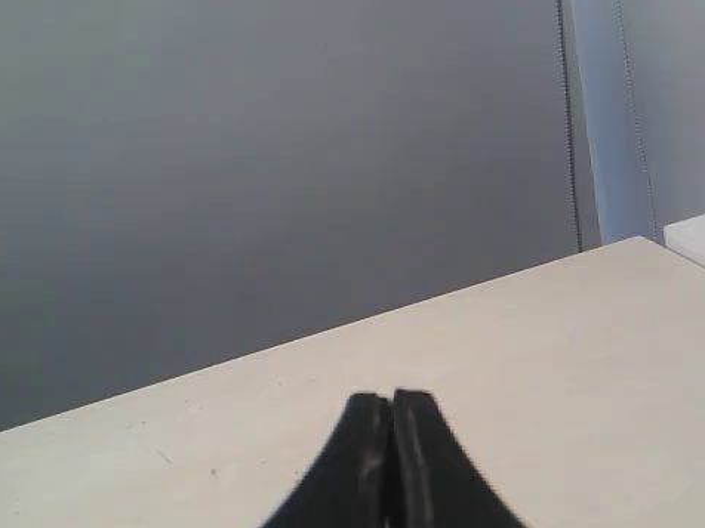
From where this photo was taken, how far away is the spot at pixel (605, 377)? Measure in millimeters.

I'd say 512 mm.

The spot at pixel (533, 401) — depth? Measure in millimeters.

It's roughly 510 mm from the lens.

the camera and the spot at pixel (120, 487) less than 1000 mm apart? Answer yes or no.

Yes.

